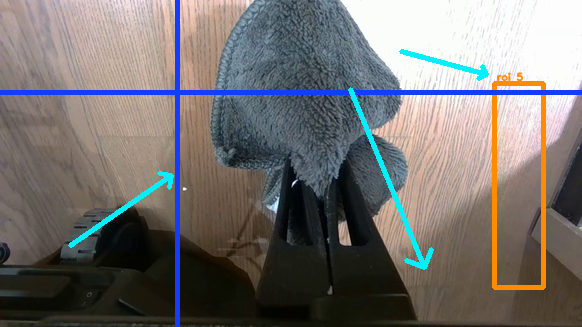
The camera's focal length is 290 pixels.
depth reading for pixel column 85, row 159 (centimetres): 50.2
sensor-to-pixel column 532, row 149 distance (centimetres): 45.0
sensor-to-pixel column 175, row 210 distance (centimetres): 53.4
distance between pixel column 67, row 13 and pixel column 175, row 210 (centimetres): 33.4
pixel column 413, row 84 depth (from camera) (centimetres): 42.3
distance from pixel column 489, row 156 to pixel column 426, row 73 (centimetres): 17.4
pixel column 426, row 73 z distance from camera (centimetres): 41.5
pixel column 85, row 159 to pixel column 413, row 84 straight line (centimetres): 54.6
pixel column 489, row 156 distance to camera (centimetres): 45.9
